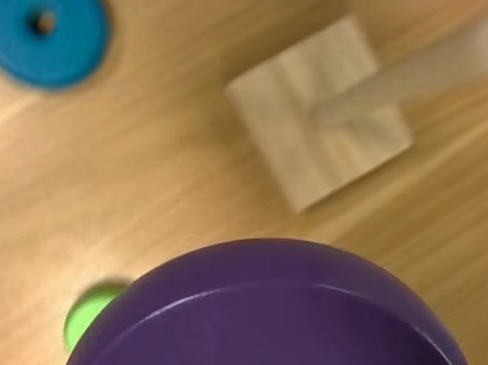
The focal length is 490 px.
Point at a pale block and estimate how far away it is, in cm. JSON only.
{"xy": [313, 159], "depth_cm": 28.6}
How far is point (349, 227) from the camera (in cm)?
31.7
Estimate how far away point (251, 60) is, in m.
0.290
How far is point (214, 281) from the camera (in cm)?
7.3
